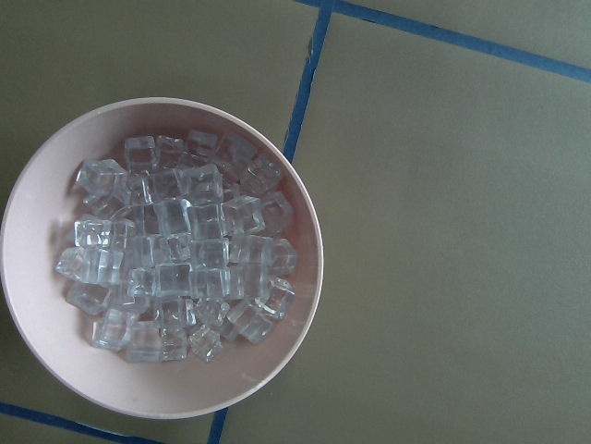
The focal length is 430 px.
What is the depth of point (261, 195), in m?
0.30
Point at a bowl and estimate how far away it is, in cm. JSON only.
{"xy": [191, 388], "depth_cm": 30.4}
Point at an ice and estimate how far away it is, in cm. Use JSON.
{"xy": [243, 215], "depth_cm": 30.1}
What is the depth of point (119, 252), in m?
0.30
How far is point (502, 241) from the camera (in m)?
0.36
